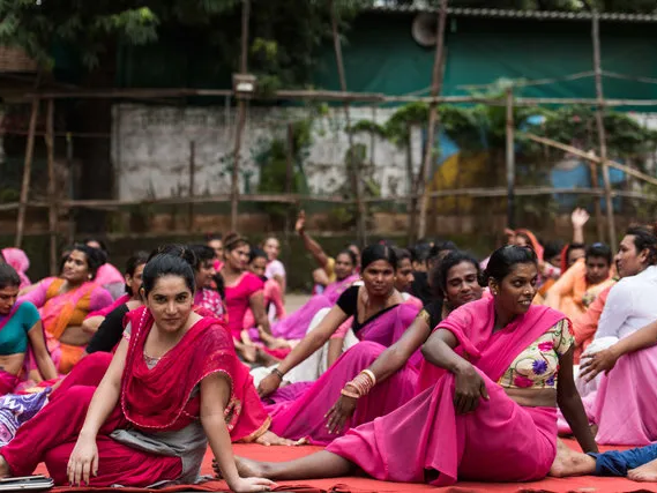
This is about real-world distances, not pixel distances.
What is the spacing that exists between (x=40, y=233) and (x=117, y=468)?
11.1 m

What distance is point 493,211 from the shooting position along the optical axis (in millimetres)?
18325

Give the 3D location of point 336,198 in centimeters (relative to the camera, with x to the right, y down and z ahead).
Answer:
(12, -70, 1741)

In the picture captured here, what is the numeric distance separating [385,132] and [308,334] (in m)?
11.1

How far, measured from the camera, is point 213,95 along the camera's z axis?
18008 mm

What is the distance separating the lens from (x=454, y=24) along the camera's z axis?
20260 mm

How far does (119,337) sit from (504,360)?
2170mm

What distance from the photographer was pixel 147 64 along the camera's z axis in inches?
745

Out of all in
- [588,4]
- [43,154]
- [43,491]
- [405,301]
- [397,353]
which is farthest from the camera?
[588,4]

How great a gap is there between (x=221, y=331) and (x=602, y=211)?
45.3 ft

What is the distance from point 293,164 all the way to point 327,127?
74 cm

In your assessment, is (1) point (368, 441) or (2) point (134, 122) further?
(2) point (134, 122)

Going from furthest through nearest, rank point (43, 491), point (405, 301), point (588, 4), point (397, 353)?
point (588, 4) → point (405, 301) → point (397, 353) → point (43, 491)

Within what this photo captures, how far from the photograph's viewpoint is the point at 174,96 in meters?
16.9

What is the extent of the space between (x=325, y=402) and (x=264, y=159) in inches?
446

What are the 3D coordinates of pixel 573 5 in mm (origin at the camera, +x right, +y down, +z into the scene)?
(4185, -4126, 20739)

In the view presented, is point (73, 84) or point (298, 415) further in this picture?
point (73, 84)

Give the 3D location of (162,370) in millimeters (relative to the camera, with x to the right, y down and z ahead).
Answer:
(-726, 540, 5290)

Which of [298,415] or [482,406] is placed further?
[298,415]

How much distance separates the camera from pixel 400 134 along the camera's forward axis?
18318 mm

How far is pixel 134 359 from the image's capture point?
5375mm

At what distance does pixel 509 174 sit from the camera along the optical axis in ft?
56.1

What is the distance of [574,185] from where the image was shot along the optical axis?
60.8 feet
